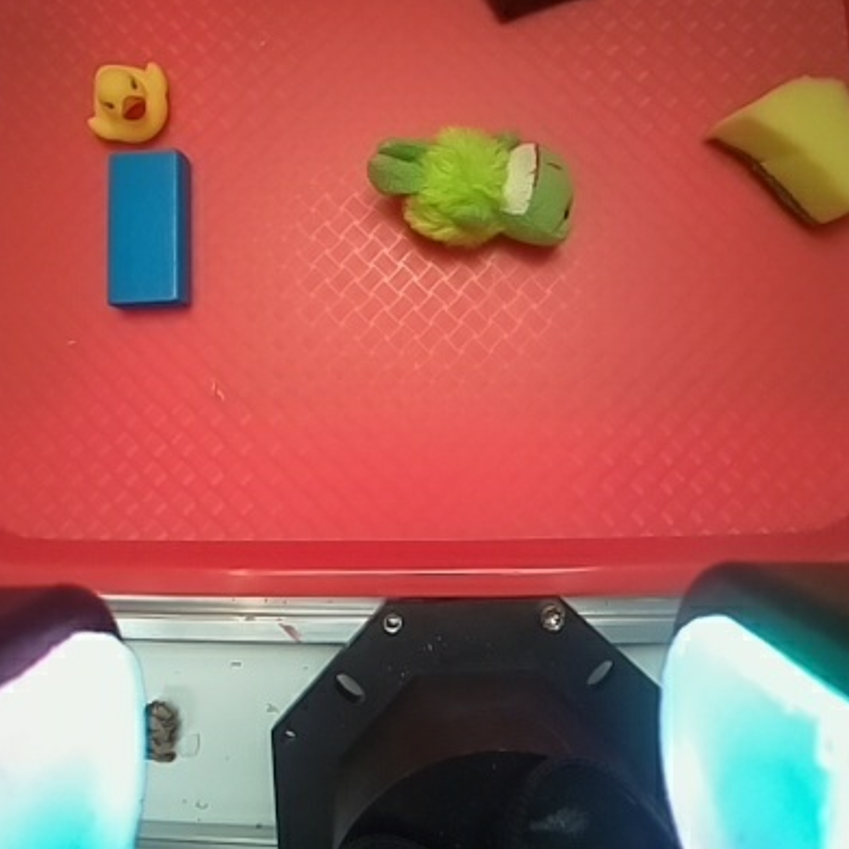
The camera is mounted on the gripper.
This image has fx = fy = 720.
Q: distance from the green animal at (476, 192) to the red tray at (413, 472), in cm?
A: 11.0 cm
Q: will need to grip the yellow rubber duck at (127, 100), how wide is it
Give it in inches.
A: 1.2 in
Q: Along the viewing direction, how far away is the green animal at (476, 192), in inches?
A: 10.1 in
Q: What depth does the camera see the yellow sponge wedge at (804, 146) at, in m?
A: 0.255 m
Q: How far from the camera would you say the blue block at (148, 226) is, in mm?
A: 285 mm
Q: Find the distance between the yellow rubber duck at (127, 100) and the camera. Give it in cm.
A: 28.1 cm
